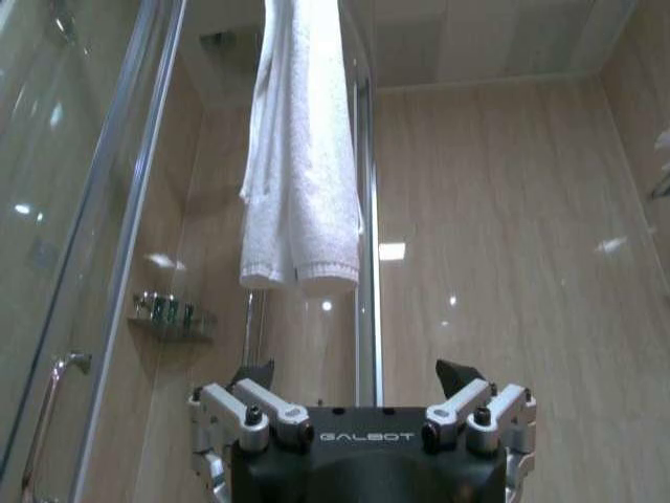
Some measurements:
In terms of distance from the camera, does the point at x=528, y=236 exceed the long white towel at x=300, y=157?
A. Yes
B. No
A.
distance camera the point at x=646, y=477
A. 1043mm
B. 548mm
A.
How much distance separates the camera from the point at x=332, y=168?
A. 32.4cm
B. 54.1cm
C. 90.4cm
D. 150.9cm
B.
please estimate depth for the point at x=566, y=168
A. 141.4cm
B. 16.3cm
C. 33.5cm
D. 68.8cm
A.
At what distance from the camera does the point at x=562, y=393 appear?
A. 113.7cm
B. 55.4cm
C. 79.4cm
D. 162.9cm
A.
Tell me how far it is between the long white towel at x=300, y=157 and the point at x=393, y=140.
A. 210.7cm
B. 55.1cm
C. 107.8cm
C.
